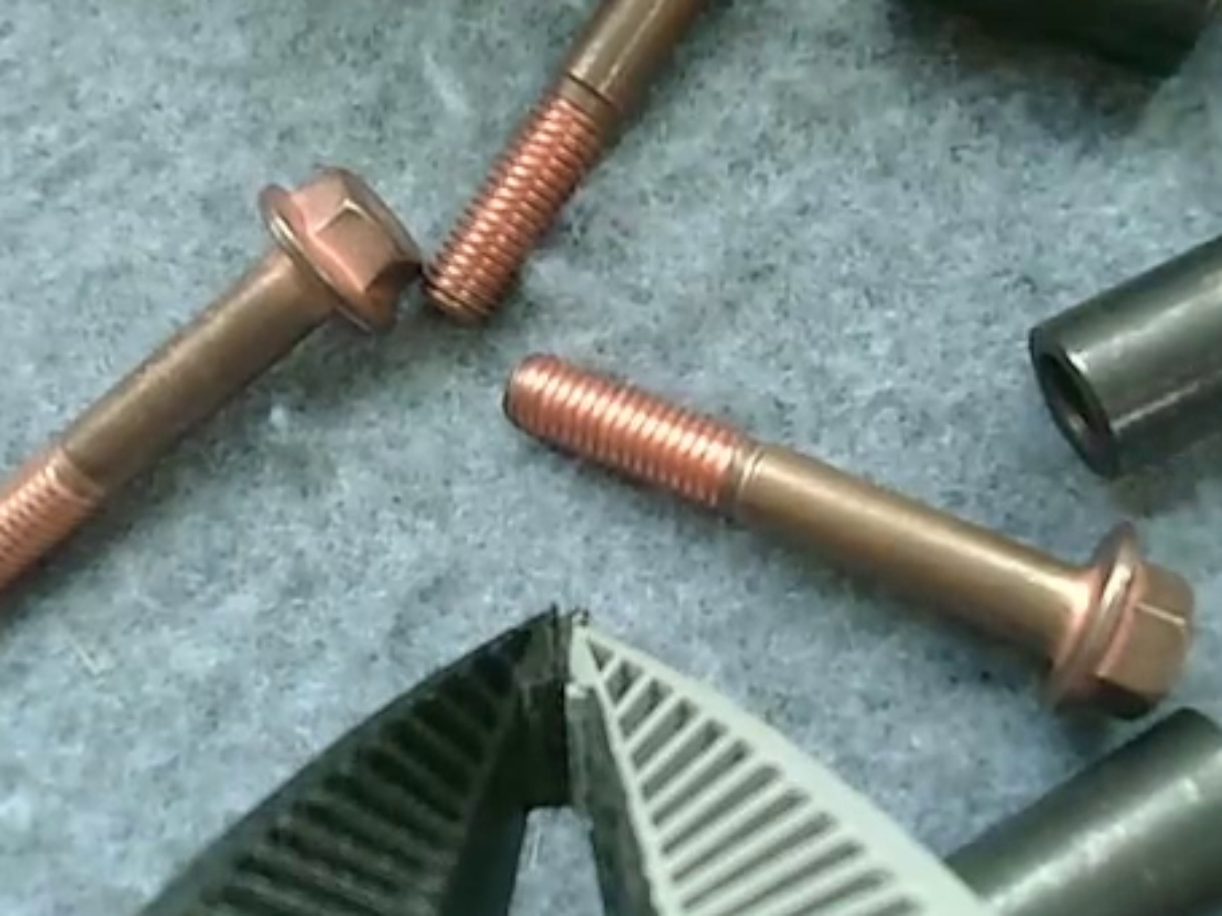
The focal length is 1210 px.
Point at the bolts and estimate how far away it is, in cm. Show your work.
Location: (852, 527)
Opposite edges: (586, 461), (1191, 641)
Span in the image = sqrt((1191 - 586)^2 + (641 - 461)^2) = 631 px
True span: about 6.7 cm
Depth = focal length * true span / span in the image = 1210 * 6.7 / 631 = 12.8 cm
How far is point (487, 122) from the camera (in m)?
0.149
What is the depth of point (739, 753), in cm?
10.5
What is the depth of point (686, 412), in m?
0.137
